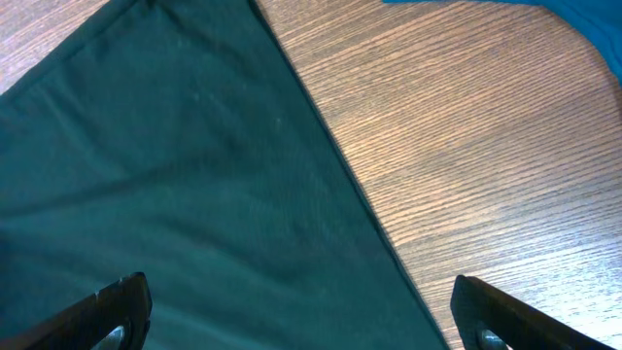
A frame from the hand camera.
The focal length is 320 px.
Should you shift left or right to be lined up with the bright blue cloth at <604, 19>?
right
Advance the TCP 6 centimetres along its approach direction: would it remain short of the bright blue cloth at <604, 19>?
yes
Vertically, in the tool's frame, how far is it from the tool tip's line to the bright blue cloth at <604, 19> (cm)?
7.7 up
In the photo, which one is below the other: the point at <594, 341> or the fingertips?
the point at <594, 341>
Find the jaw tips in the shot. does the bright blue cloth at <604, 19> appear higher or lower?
higher
